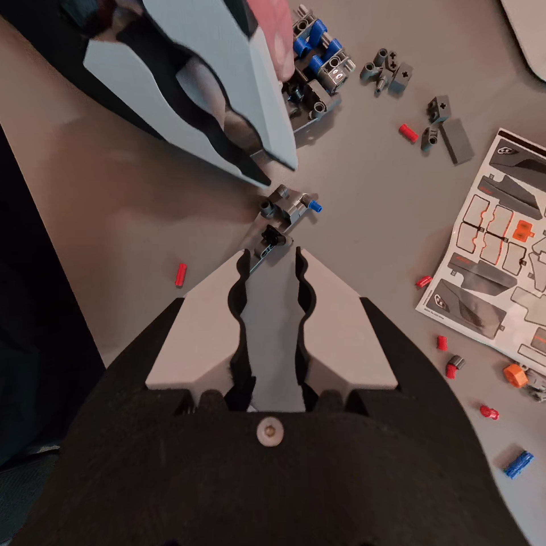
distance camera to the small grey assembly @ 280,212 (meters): 0.16
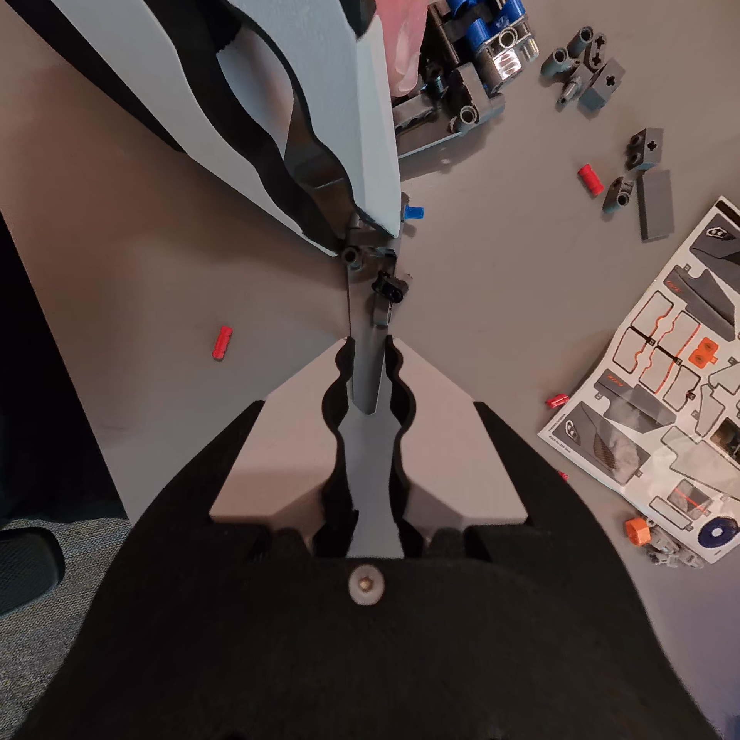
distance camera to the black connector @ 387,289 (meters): 0.14
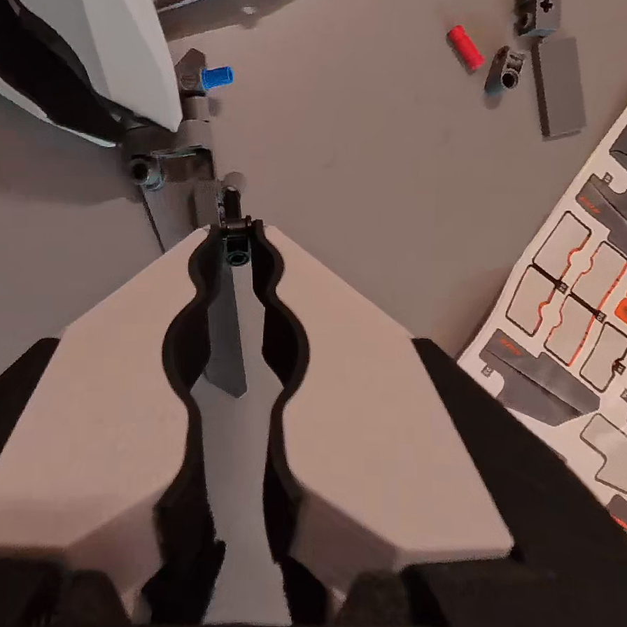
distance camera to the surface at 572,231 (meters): 0.22
